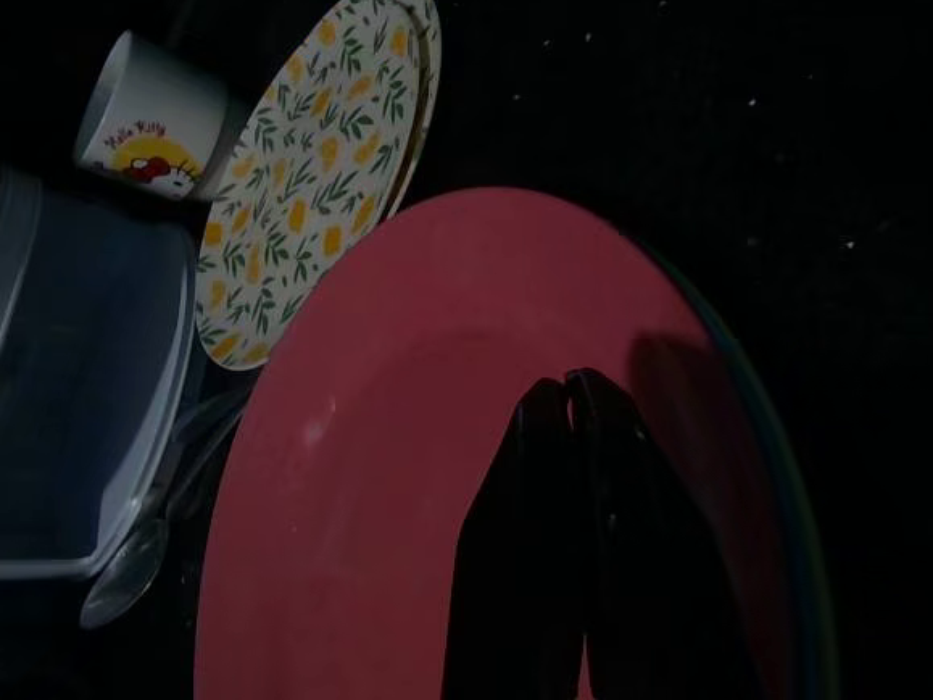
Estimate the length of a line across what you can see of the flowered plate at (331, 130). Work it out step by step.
Physical span ≈ 19.5 cm
Edge pixels: (216, 362), (395, 3)
Span in pixels = sqrt((395 - 216)^2 + (362 - 3)^2) = 401 px
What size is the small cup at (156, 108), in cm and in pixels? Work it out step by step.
Physical span ≈ 7.7 cm
Edge pixels: (130, 182), (175, 60)
Span in pixels = sqrt((175 - 130)^2 + (182 - 60)^2) = 130 px
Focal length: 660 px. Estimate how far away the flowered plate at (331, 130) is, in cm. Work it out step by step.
Distance = focal length * physical span / span in pixels = 660 * 19.5 / 401 = 32.1 cm
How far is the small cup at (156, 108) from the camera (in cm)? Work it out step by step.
Distance = focal length * physical span / span in pixels = 660 * 7.7 / 130 = 39.1 cm
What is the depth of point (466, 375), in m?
0.184
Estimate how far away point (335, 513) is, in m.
0.214
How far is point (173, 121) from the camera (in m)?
0.374
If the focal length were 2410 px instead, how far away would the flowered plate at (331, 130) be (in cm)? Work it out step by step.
Distance = focal length * physical span / span in pixels = 2410 * 19.5 / 401 = 117.2 cm
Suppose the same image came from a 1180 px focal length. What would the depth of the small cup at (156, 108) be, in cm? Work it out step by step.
Distance = focal length * physical span / span in pixels = 1180 * 7.7 / 130 = 69.9 cm
